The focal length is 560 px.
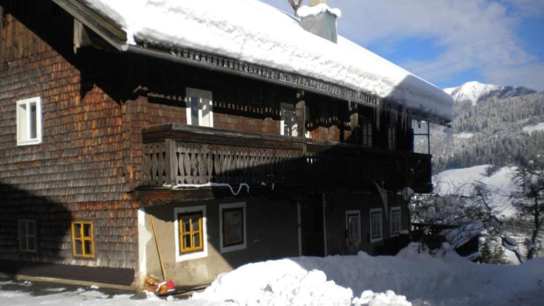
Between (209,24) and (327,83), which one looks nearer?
(209,24)

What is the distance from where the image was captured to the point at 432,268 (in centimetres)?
1532

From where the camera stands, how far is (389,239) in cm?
2255

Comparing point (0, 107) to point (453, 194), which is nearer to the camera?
point (0, 107)

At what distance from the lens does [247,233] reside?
14.5m

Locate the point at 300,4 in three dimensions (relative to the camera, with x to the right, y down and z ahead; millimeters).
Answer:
(1397, -7234, 27297)

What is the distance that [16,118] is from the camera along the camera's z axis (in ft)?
45.6

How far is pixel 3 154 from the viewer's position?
14336 millimetres

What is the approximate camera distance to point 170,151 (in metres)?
10.7

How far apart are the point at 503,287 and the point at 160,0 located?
9.96 m

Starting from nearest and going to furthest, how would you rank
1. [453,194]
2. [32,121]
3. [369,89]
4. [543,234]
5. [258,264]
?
[258,264], [32,121], [369,89], [453,194], [543,234]

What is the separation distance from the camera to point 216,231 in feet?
43.9

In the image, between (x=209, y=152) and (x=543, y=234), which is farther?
(x=543, y=234)

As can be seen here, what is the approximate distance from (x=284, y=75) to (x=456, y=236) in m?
10.9

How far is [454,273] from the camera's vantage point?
598 inches

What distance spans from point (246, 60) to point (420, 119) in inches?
422

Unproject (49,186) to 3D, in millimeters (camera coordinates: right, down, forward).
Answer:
(-5301, 807, 13391)

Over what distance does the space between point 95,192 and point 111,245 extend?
1.27 metres

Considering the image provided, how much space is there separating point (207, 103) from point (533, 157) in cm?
2685

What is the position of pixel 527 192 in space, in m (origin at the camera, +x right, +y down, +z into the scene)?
(12.61, 1.97, 27.73)

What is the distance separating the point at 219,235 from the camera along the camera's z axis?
13.5 metres

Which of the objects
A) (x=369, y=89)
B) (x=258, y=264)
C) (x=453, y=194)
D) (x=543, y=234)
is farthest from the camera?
(x=543, y=234)

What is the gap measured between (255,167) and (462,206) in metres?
12.1
